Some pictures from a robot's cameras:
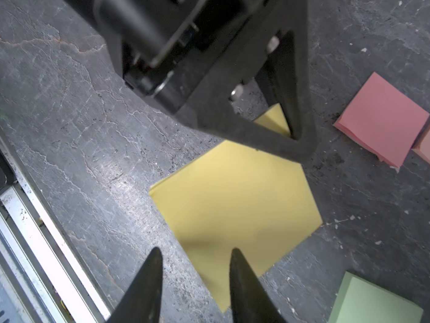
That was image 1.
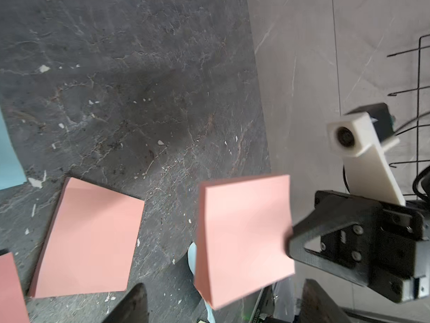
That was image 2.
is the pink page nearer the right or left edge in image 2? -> Left
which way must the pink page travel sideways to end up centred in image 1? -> Left
